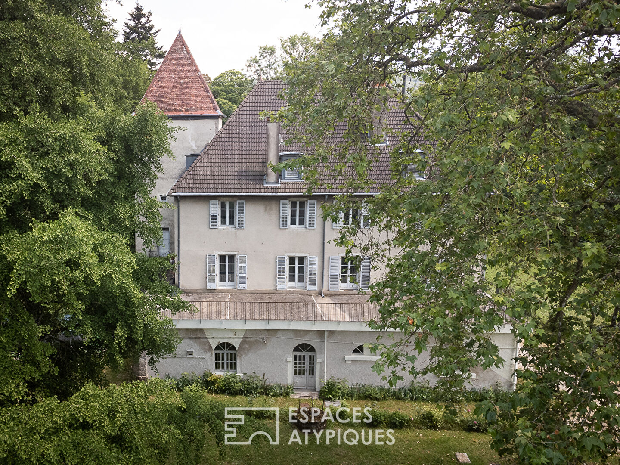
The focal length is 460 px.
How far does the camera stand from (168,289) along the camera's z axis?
1242 centimetres

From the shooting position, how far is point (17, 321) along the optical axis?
9164 millimetres

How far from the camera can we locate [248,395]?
16312mm

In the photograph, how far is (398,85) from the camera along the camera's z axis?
9.78 meters

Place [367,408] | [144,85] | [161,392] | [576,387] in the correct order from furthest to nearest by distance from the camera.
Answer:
[144,85] → [367,408] → [161,392] → [576,387]

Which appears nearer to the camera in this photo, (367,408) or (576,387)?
(576,387)

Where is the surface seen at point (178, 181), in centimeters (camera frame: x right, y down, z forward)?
(-544, -213, 1903)

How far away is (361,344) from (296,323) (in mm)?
2541

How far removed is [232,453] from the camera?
1288 centimetres

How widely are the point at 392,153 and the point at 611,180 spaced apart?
432 cm

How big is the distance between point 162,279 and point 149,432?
5023mm

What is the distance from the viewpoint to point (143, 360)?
1658 centimetres

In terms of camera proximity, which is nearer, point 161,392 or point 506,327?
point 161,392

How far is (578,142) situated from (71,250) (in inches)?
325

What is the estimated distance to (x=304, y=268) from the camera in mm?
19500

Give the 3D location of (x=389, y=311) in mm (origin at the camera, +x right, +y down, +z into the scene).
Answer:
(1384, 1384, 8016)

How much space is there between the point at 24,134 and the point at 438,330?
27.6ft

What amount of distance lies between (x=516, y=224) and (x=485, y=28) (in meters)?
3.33

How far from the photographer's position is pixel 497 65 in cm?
706

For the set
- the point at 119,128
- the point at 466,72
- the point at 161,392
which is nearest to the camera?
the point at 466,72

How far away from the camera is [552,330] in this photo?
758 centimetres

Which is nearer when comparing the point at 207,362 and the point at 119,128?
the point at 119,128

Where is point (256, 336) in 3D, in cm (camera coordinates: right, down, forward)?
(-196, 380, 1681)
